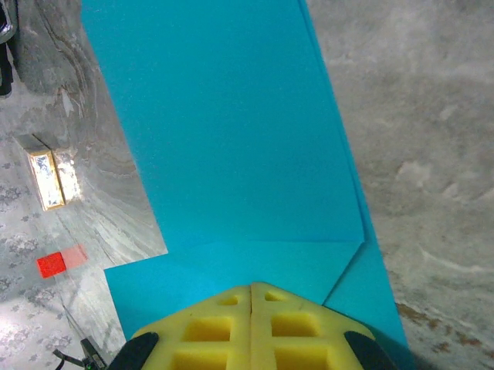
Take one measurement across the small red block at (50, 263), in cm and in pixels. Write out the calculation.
True size ≈ 2.9 cm
Edge pixels: (47, 255), (54, 274)
Size in the image = √((54 − 47)² + (274 − 255)²) = 20 px
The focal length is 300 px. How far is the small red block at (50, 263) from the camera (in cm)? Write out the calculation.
Depth = focal length × true size ÷ size in the image = 300 × 2.9 ÷ 20 = 43.5 cm
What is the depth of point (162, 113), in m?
0.107
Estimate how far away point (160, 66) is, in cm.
9.9
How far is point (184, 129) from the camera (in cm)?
9.9
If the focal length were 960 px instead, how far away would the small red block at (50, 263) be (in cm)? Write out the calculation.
Depth = focal length × true size ÷ size in the image = 960 × 2.9 ÷ 20 = 139.2 cm
